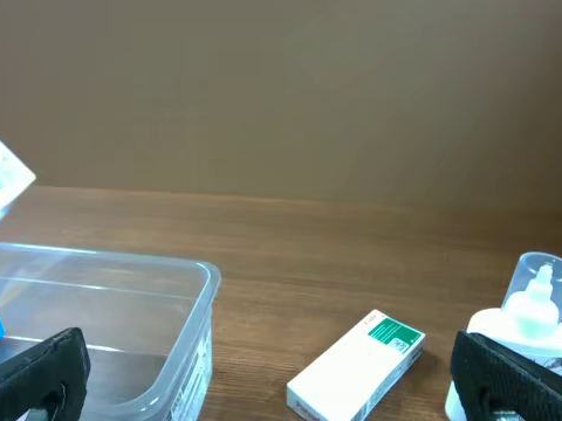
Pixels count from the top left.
Operator: I'd like the distance from the camera to point (52, 256). Use a full sentence.
Robot: From where the picture was taken, point (52, 256) is about 29.2 cm away.
Operator: depth of point (495, 47)
Use a full sentence.
Robot: The z-distance from the camera to point (495, 47) is 50.9 cm.
Operator: is point (521, 60) nearer to camera compared to point (464, 172)
Robot: Yes
